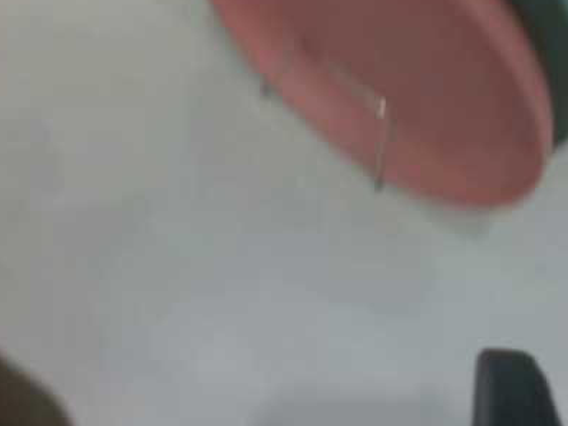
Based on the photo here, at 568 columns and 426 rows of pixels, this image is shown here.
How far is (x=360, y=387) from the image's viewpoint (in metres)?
0.46

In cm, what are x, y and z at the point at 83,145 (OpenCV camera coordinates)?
(-11.0, -3.7, 48.7)

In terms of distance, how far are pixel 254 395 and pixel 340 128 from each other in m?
0.15

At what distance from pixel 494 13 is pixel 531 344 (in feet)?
0.72

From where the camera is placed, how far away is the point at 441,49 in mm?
369

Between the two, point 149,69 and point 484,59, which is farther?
point 149,69

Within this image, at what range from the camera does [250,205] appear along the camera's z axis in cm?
48.3

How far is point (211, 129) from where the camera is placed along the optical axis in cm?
49.1

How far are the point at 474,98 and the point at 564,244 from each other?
14.4 centimetres

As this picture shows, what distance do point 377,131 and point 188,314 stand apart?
14.2 cm

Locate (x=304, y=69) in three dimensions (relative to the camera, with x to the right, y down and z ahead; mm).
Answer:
(11, -78, 472)

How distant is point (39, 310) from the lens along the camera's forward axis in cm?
46.8

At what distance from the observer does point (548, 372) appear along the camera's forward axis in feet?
1.54

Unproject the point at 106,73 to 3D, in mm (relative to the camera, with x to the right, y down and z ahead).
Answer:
(-100, -79, 496)

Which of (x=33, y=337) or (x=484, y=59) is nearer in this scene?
(x=484, y=59)

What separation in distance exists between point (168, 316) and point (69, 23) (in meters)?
0.18

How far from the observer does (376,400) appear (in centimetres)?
46.3

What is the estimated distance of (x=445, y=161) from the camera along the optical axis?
443 millimetres

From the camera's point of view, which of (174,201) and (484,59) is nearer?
(484,59)

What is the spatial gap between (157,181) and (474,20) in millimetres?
219

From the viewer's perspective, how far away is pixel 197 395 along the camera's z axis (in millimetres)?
461
